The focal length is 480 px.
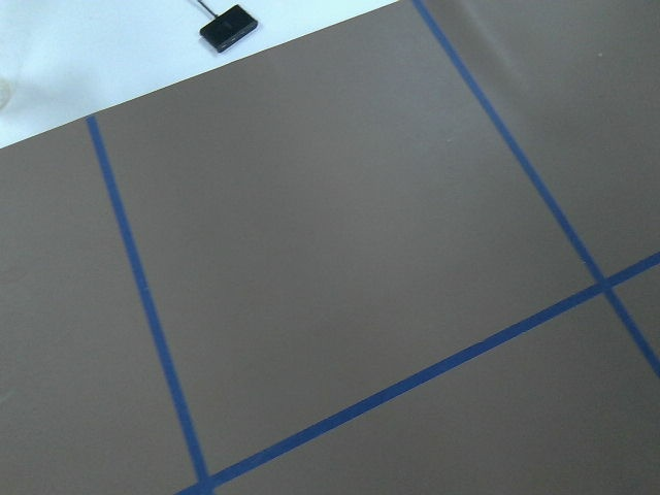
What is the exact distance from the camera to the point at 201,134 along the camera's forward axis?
20.42 inches

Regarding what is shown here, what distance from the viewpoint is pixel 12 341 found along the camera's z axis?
17.67 inches

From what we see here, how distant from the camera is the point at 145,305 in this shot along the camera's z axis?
0.458 m

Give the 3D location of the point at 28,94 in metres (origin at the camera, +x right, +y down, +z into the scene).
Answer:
(-0.343, -0.177, 0.542)

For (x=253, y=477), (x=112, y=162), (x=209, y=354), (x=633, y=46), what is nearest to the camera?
(x=253, y=477)

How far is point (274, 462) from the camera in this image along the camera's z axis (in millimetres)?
411

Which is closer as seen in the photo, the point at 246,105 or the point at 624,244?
the point at 624,244

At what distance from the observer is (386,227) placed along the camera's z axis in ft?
1.574

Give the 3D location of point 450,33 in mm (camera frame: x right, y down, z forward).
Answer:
(140, -252, 557)

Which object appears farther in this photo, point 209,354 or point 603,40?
point 603,40

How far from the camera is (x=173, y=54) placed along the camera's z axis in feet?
1.822

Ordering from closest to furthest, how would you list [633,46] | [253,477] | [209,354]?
1. [253,477]
2. [209,354]
3. [633,46]

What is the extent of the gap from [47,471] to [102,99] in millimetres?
382

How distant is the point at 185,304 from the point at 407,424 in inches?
9.17

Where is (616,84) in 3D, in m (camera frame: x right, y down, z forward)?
(0.318, -0.184, 0.530)

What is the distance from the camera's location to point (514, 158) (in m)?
0.503

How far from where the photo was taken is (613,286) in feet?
1.497

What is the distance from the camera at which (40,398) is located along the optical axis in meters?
0.432

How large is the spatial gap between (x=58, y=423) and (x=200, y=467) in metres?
0.135

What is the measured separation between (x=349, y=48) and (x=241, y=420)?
416 mm

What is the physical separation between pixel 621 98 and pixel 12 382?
0.681 meters

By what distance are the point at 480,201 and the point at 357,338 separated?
188 millimetres
